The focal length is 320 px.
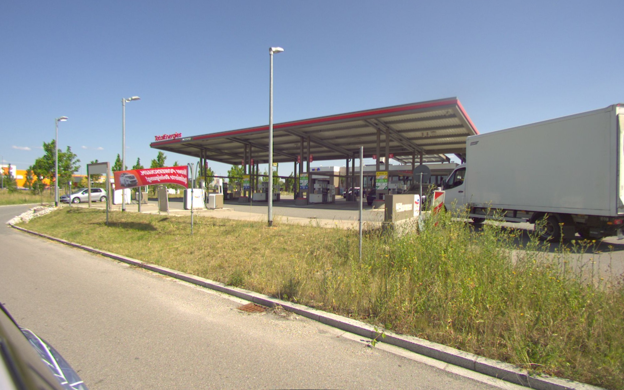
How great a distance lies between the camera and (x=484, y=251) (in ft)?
16.5

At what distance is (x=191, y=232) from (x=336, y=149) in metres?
23.0

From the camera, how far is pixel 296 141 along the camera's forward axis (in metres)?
30.3

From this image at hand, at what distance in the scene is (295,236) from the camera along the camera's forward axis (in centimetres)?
801

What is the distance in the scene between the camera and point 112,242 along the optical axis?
33.1ft

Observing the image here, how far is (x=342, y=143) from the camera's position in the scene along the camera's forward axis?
1173 inches

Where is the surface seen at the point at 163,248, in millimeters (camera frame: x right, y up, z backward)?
(-3761, -1387, -8493)

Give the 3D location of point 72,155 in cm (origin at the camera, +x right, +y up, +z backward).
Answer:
(-2924, 467, -4042)

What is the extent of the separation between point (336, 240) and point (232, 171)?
55080 mm

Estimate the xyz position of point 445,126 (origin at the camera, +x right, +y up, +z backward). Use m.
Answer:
(9.69, 4.58, -22.71)

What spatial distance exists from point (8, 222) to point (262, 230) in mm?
19269

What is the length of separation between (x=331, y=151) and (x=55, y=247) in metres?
26.7

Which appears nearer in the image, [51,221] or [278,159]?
[51,221]

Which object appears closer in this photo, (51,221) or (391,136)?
(51,221)

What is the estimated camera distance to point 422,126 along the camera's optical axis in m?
23.0

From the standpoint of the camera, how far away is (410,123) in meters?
22.6

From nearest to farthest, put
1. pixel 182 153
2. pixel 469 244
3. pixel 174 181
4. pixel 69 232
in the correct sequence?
pixel 469 244
pixel 174 181
pixel 69 232
pixel 182 153

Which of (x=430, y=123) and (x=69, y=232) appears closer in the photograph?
(x=69, y=232)

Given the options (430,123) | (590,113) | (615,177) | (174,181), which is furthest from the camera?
(430,123)

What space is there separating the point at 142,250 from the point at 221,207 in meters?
9.61

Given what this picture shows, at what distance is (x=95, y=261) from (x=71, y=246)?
3.09 m

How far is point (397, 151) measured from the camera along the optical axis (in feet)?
101

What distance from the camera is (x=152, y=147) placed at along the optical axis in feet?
119
